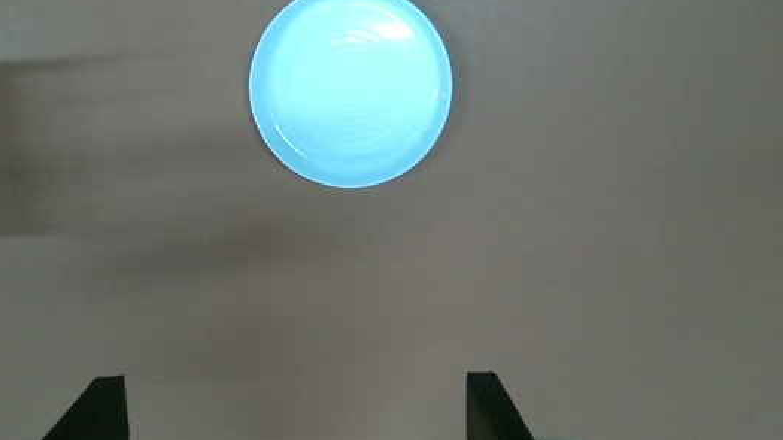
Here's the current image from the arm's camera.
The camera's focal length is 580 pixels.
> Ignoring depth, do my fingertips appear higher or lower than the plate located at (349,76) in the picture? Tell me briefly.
The fingertips are lower in the picture.
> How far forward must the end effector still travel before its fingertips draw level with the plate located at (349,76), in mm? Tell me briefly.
Close to 388 mm.
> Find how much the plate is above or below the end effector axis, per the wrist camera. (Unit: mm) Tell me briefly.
Target offset 107 mm up.
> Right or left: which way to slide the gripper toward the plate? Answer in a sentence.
The answer is right.
